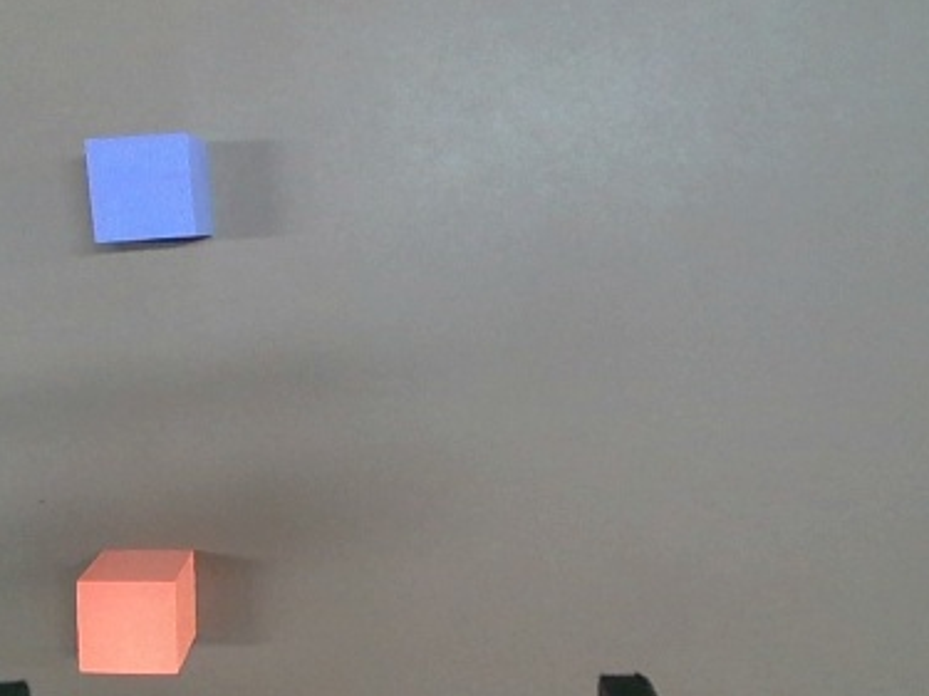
Question: 5 cm wide hole, the orange block at <135, 590> pass or not
Yes or no?
Answer: no

Question: What's the distance from my viewpoint to the orange block at <135, 590>?
Answer: 59.1 cm

